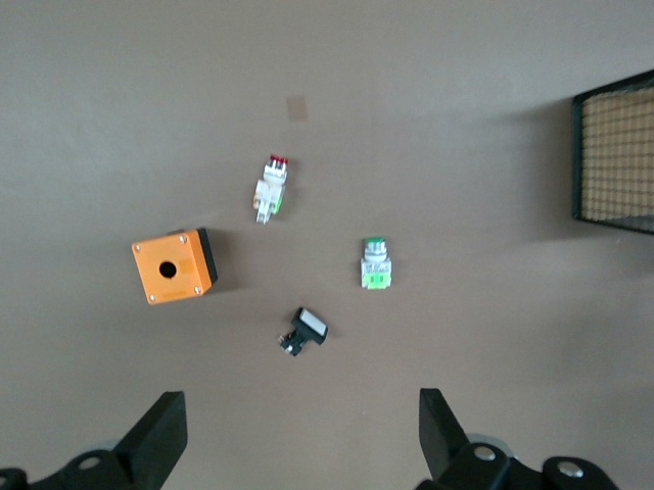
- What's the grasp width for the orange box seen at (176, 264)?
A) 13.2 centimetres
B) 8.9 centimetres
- B
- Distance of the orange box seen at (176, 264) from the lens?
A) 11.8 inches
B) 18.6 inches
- B
